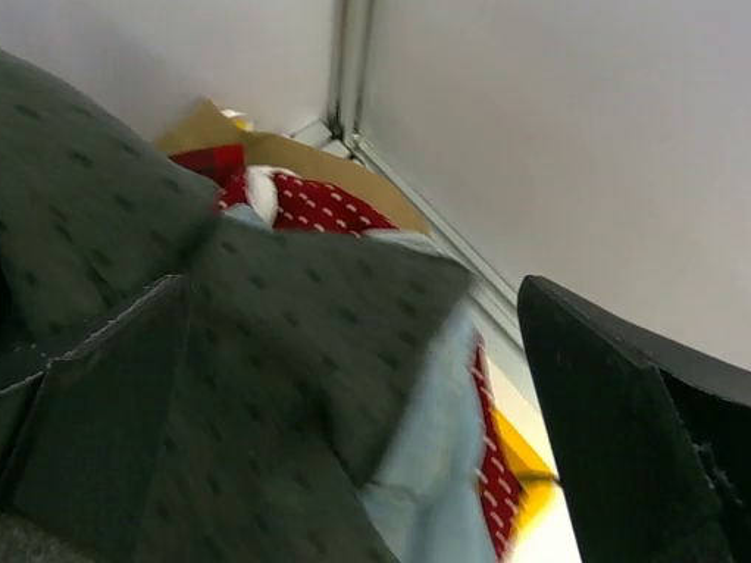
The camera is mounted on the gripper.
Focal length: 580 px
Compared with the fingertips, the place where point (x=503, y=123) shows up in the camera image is higher.
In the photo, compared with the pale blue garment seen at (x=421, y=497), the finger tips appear higher.
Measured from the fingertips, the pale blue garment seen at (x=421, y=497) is 136 mm away.
